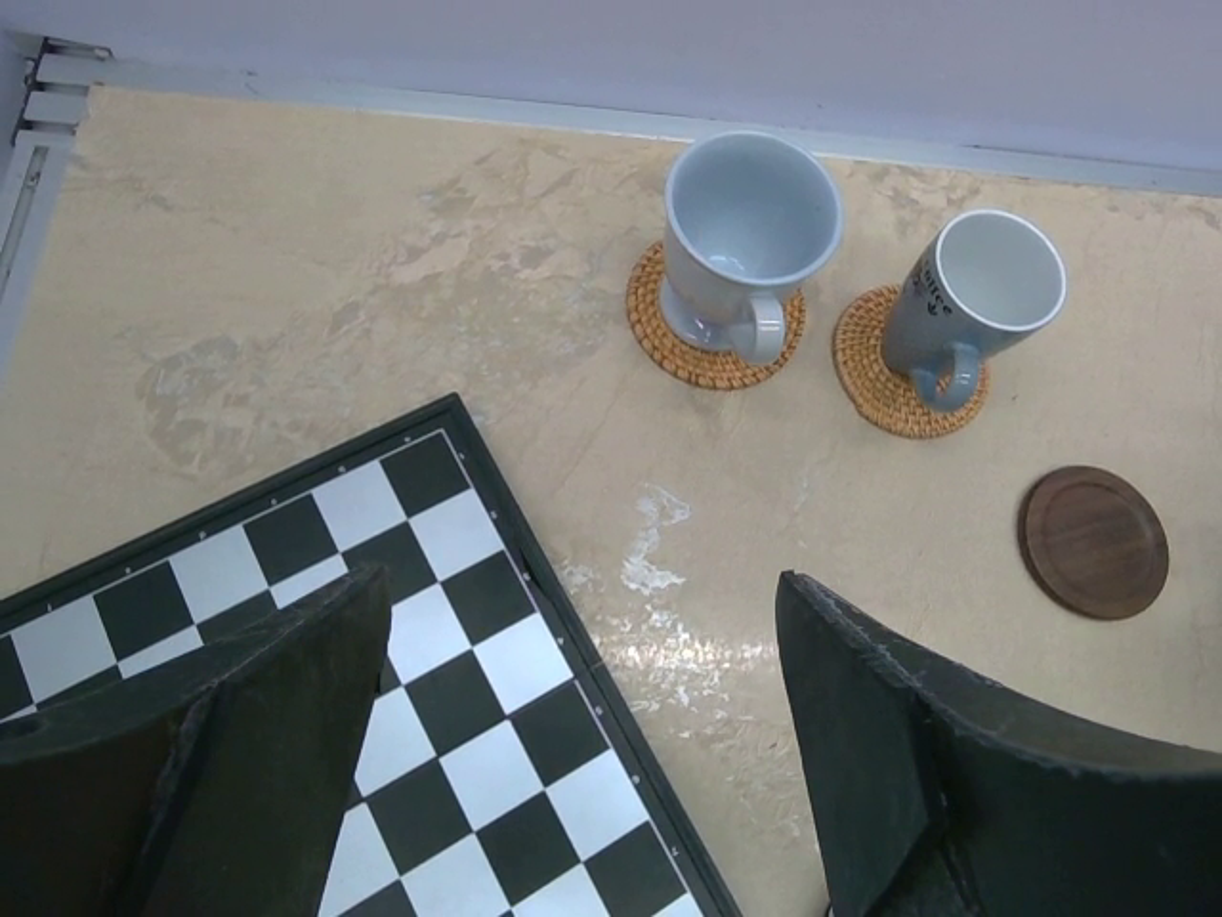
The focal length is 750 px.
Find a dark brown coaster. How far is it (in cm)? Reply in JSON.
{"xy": [1093, 539], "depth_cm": 42.4}
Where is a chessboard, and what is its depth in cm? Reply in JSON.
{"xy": [510, 791], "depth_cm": 33.6}
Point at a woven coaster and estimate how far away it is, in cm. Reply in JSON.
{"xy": [701, 367], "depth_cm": 42.9}
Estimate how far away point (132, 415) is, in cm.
38.9
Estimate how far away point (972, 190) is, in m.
0.499
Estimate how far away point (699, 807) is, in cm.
36.3
